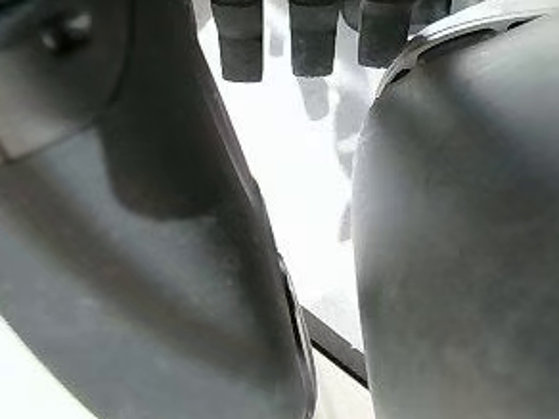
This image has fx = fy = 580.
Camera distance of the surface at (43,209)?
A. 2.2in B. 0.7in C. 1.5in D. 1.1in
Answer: A. 2.2in
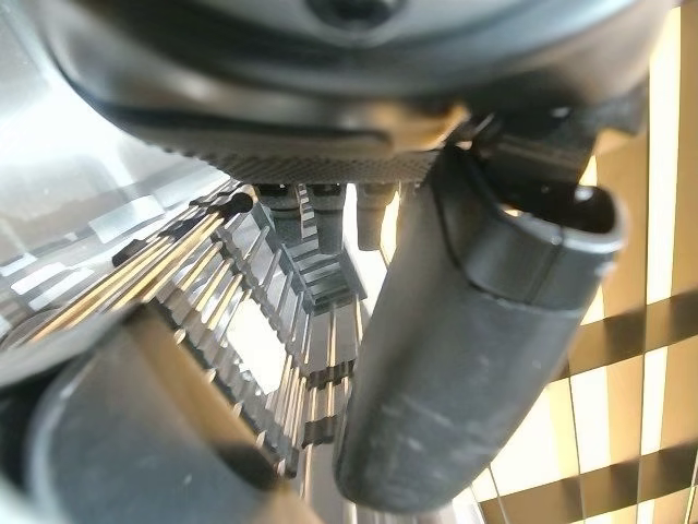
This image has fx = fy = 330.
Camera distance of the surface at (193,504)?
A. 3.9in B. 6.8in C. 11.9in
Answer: A. 3.9in
